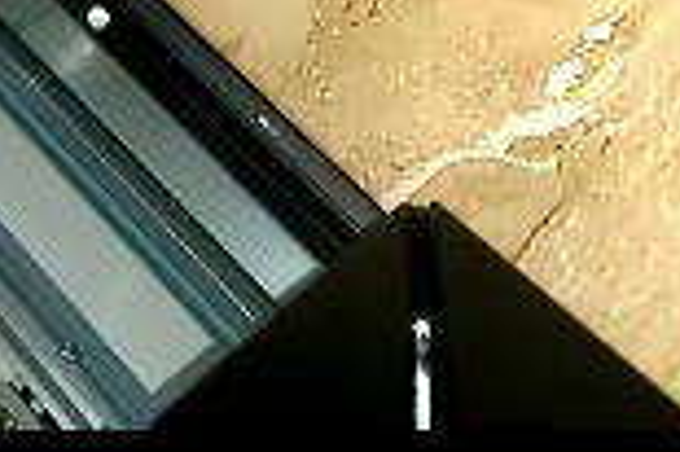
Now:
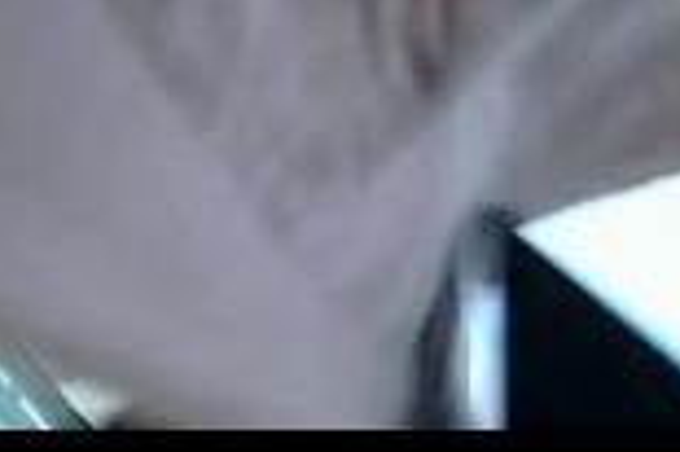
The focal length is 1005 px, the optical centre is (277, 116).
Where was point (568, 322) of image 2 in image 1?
on the gripper
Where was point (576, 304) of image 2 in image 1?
on the gripper
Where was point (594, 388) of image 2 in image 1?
on the gripper
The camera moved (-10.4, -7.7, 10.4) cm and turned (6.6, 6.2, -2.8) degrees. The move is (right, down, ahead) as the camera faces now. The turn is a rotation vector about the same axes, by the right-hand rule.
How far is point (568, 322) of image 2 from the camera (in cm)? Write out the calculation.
Same point in image 1: it moves with the camera, so can't triangulate
Estimated depth ≈ 12.0 cm
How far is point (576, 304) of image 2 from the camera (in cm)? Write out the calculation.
Same point in image 1: it moves with the camera, so can't triangulate
Estimated depth ≈ 12.6 cm
